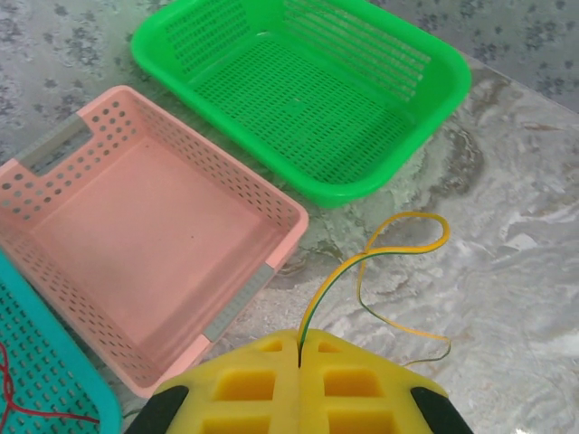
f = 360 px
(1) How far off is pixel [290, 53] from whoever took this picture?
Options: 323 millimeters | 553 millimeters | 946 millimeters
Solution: 553 millimeters
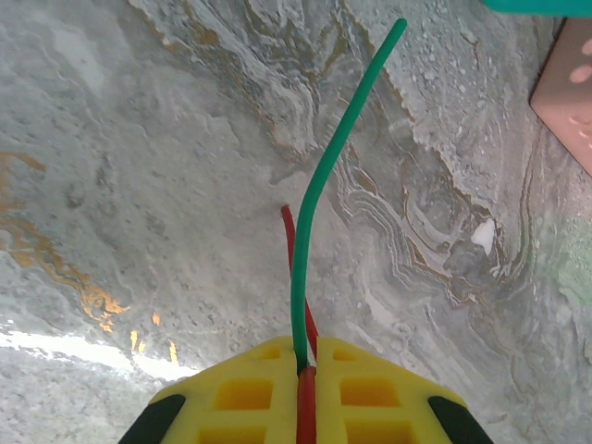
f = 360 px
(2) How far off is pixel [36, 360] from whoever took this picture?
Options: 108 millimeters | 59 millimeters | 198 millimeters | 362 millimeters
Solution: 108 millimeters
